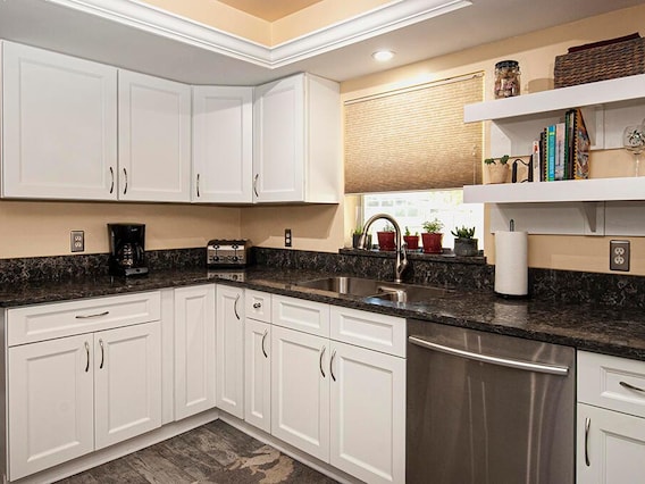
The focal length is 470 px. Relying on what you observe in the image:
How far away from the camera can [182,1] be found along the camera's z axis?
247 centimetres

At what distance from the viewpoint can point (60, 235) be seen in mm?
2896

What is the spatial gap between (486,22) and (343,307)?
1456mm

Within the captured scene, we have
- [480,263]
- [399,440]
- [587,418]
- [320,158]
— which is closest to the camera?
[587,418]

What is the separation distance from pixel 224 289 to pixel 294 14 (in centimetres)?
171

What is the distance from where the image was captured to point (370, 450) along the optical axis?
2114 millimetres

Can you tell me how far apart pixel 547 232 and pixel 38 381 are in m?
2.51

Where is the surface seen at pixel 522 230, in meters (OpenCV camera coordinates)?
(0.97, -0.06, 2.25)

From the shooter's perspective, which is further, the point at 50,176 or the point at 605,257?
the point at 50,176

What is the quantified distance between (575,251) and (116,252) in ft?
8.45

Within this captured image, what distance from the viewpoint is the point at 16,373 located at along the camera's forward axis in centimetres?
221

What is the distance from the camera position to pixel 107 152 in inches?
109

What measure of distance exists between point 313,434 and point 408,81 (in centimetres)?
202

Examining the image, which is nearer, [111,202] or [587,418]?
[587,418]

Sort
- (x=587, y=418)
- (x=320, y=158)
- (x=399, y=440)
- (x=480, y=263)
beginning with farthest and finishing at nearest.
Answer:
(x=320, y=158)
(x=480, y=263)
(x=399, y=440)
(x=587, y=418)

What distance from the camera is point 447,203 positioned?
2687 mm

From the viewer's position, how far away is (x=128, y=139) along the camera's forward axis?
2856 mm

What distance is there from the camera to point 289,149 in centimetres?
298

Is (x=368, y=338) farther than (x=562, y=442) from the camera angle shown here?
Yes

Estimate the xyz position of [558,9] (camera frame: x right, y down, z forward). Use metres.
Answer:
(1.00, -0.99, 1.96)

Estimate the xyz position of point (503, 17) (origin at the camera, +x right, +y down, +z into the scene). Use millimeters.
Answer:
(804, -995, 2051)

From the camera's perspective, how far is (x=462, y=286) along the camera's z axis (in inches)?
96.5

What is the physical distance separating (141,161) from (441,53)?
6.18 feet
